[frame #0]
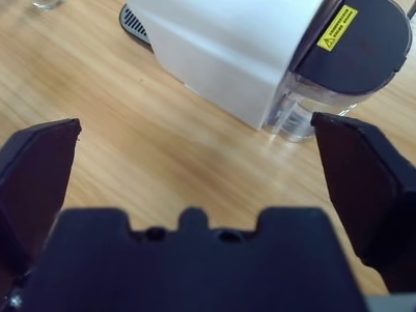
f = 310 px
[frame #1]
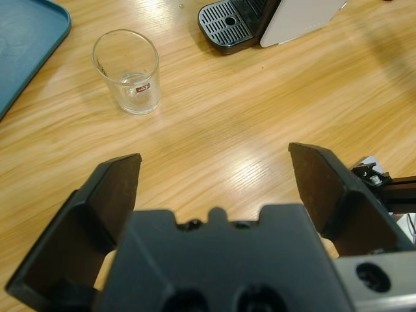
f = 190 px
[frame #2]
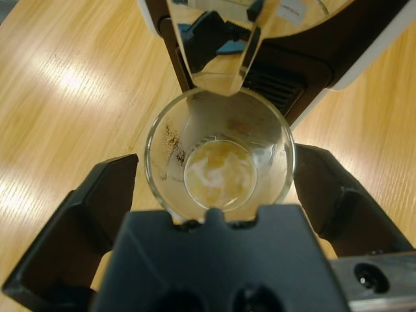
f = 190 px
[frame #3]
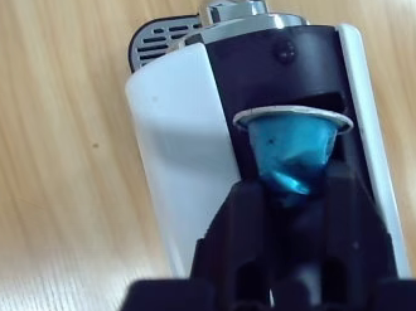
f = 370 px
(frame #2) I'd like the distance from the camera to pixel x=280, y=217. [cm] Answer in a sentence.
That's 5.4 cm.
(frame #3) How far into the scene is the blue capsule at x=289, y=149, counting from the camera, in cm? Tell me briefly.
Roughly 10.9 cm from the viewpoint.
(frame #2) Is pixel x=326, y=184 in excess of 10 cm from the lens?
no
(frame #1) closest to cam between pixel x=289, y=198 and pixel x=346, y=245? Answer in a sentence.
It's pixel x=346, y=245.
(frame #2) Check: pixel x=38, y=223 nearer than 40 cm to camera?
yes
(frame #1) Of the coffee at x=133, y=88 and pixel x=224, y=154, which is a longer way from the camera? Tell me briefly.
Pixel x=224, y=154, by depth.
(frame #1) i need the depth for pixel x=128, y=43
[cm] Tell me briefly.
24.7 cm from the camera.
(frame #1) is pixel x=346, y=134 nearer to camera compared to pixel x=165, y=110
no
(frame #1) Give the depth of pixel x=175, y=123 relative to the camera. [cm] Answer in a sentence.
It's 30.6 cm away.
